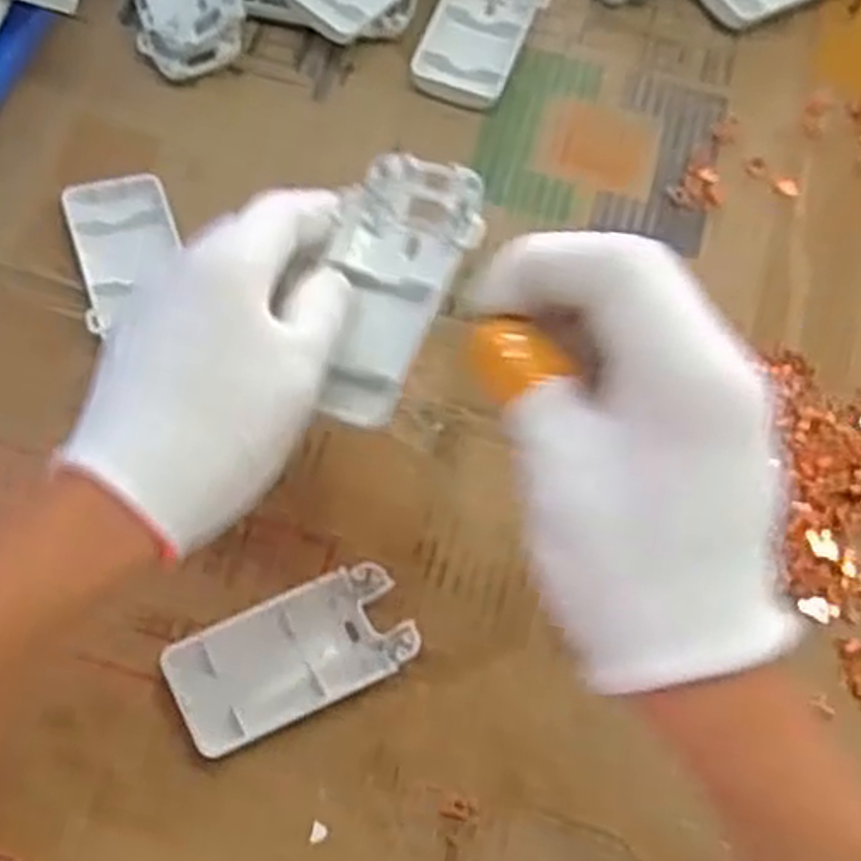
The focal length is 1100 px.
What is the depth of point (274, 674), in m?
0.42
